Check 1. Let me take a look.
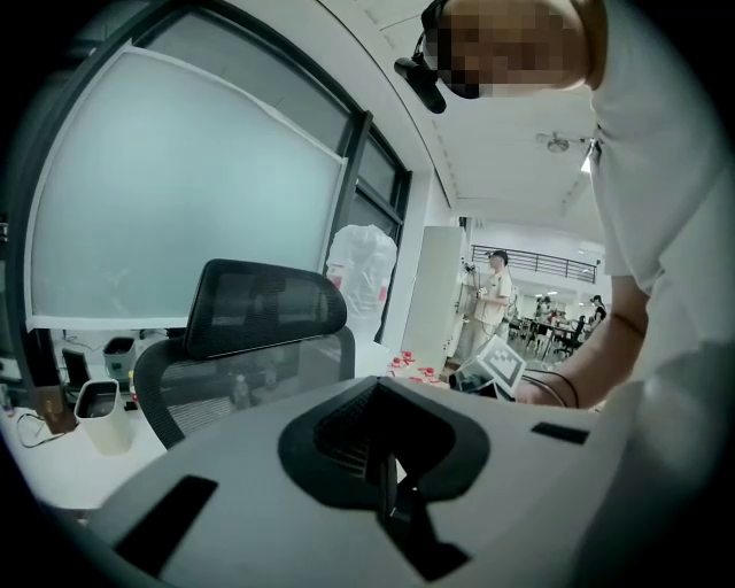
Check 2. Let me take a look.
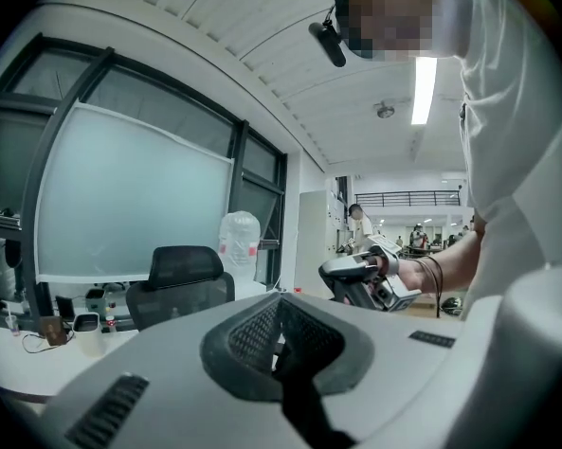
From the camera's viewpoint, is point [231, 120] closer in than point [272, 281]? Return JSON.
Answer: {"estimate": true}
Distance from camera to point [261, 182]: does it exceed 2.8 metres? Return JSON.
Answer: {"estimate": false}
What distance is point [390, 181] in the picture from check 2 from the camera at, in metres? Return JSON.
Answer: {"estimate_m": 6.37}
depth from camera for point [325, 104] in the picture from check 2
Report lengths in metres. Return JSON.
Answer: {"estimate_m": 1.49}
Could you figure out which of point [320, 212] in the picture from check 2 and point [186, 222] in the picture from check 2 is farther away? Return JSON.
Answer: {"estimate": "point [320, 212] in the picture from check 2"}
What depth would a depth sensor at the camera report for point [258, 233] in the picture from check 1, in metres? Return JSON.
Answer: {"estimate_m": 0.82}
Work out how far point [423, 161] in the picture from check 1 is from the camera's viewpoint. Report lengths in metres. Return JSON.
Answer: {"estimate_m": 1.64}
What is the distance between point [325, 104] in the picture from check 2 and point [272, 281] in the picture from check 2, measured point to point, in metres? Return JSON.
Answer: {"estimate_m": 2.63}
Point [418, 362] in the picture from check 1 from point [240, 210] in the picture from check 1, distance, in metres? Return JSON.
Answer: {"estimate_m": 1.87}
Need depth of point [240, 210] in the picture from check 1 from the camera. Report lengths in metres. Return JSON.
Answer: {"estimate_m": 0.71}
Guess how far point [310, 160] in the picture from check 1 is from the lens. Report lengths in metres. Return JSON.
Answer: {"estimate_m": 0.95}
